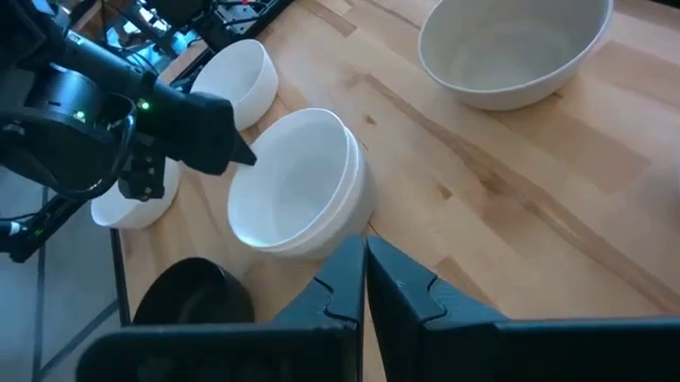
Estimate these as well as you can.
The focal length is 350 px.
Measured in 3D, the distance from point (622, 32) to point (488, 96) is 0.165m.
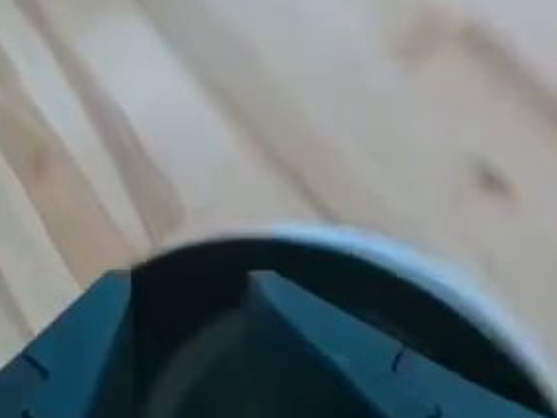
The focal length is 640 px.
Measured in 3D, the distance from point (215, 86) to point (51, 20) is 0.143m.
